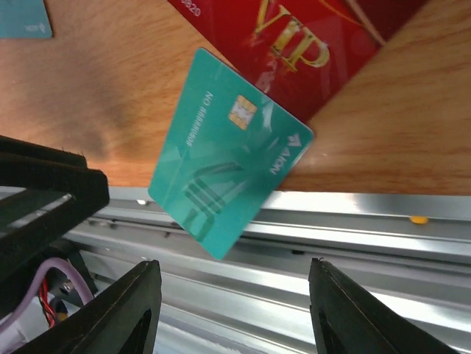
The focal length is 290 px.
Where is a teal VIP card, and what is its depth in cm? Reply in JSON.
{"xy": [232, 145], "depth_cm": 11.5}
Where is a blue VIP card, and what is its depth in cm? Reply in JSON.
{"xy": [23, 18], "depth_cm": 15.3}
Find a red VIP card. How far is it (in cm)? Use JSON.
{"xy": [298, 49], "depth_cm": 8.8}
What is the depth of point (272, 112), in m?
0.10
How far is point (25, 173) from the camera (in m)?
0.10
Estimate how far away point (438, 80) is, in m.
0.07
